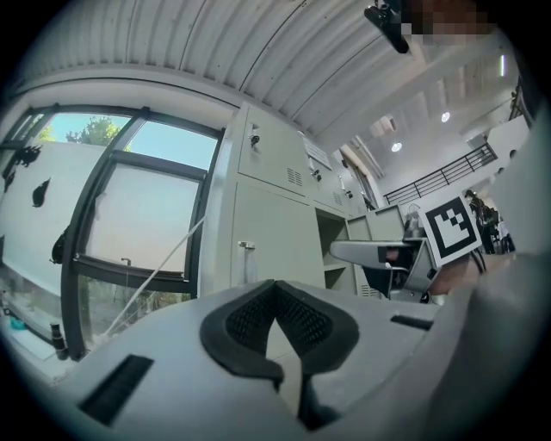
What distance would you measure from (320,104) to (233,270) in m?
1.974

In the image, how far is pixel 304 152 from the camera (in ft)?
1.916

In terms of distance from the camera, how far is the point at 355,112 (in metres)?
1.217

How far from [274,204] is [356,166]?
5.962m

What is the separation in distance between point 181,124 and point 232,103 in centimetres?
60.2

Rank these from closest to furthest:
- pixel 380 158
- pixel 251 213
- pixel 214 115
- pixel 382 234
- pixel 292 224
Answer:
1. pixel 251 213
2. pixel 292 224
3. pixel 382 234
4. pixel 214 115
5. pixel 380 158

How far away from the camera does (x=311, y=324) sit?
64 millimetres

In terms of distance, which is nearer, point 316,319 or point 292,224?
point 316,319

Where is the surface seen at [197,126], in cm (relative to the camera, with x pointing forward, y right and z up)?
(115.8, -86.3, 102.2)

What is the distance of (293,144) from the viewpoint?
0.555 m

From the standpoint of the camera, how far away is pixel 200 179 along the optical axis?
0.998m

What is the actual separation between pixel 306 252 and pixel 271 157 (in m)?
0.335

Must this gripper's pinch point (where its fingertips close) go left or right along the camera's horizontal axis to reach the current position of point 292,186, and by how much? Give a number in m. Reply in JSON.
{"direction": "right", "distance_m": 0.052}

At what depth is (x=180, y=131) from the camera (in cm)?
105.1

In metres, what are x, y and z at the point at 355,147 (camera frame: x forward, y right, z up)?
(4.135, 3.099, 2.643)

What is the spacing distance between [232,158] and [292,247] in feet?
0.962

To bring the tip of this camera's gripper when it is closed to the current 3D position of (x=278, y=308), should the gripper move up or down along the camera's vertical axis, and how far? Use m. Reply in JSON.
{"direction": "down", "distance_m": 0.024}

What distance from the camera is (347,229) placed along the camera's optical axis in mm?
578

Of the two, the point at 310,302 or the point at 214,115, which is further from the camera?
the point at 214,115

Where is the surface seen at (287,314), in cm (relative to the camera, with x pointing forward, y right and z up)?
(8.5, 1.0, -7.5)

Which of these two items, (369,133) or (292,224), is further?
(369,133)

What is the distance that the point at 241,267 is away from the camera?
0.824 feet

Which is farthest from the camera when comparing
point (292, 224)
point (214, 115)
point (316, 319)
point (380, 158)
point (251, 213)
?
point (380, 158)

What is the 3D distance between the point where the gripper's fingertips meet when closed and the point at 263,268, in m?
0.182

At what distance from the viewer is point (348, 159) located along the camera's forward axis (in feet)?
14.506

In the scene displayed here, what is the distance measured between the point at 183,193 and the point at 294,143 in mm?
894

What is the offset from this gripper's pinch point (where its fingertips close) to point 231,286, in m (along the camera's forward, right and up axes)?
(0.117, -0.092, -0.081)
